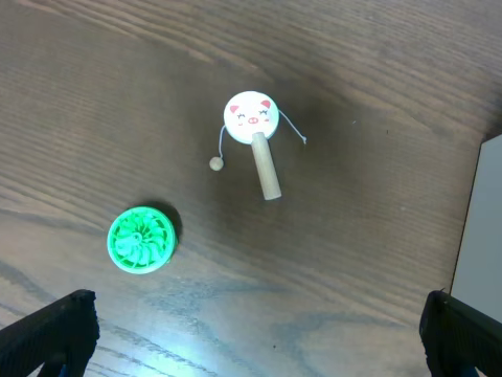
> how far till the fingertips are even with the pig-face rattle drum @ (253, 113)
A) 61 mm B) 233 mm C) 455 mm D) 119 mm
B
